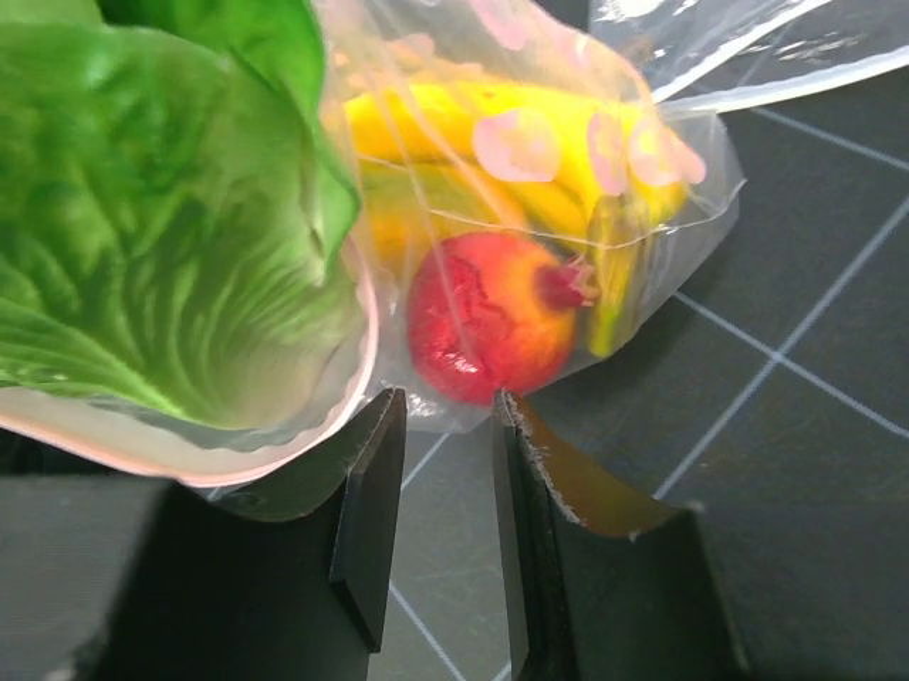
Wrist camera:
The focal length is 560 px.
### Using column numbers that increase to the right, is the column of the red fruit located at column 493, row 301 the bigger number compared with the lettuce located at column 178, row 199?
yes

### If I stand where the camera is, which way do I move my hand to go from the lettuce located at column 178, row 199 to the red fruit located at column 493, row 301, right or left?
right

